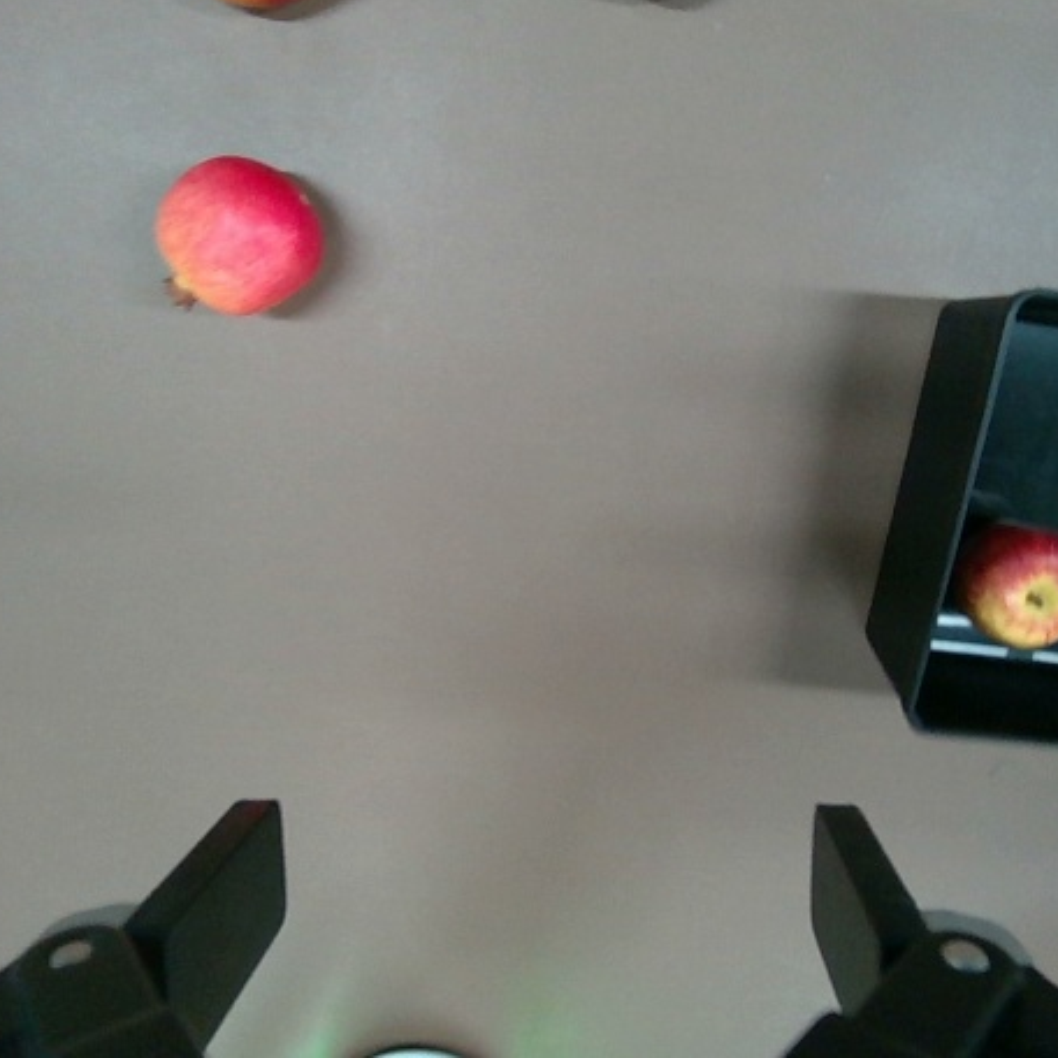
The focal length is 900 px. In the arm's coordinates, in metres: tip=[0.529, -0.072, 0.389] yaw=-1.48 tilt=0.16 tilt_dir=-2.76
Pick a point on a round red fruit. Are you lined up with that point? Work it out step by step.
Round red fruit: at (240, 235)
Spot straight below the gripper: (556, 460)
Offset right in the image ≈ -0.152 m
Offset up in the image ≈ 0.129 m
Image right, in the arm's axes = (cos(yaw), sin(yaw)) = (cos(-1.48), sin(-1.48)) = (0.091, -0.996)
Image up, in the arm's axes = (-sin(yaw), cos(yaw)) = (0.996, 0.091)
Move = offset right × image right + offset up × image up = -0.152 × (0.091, -0.996) + 0.129 × (0.996, 0.091) = (0.115, 0.163) m
Target = tip + move = (0.529, -0.072) + (0.115, 0.163) = (0.644, 0.091) m
Distance to move = √(0.115² + 0.163²) = 0.199 m
Lined up (within 0.02 m)? 0.199 ≥ 0.02, so no
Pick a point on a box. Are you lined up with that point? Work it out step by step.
Box: at (936, 502)
Spot straight below the gripper: (556, 460)
Offset right in the image ≈ 0.208 m
Offset up in the image ≈ -0.016 m
Image right, in the arm's axes = (cos(yaw), sin(yaw)) = (cos(-1.48), sin(-1.48)) = (0.091, -0.996)
Image up, in the arm's axes = (-sin(yaw), cos(yaw)) = (0.996, 0.091)
Move = offset right × image right + offset up × image up = 0.208 × (0.091, -0.996) + (-0.016) × (0.996, 0.091) = (0.003, -0.209) m
Target = tip + move = (0.529, -0.072) + (0.003, -0.209) = (0.532, -0.281) m
Distance to move = √(0.003² + (-0.209)²) = 0.209 m
Lined up (within 0.02 m)? 0.209 ≥ 0.02, so no
